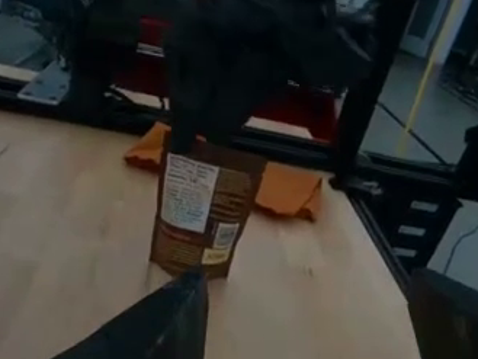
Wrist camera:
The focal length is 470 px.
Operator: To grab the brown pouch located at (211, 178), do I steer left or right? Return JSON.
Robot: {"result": "left"}
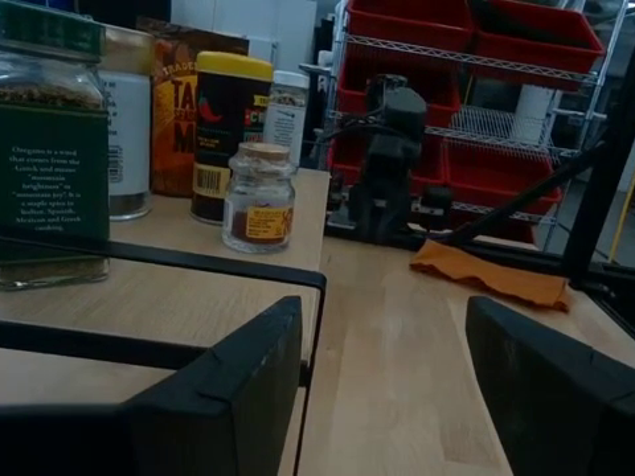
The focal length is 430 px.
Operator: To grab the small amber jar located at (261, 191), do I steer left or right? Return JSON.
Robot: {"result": "left"}
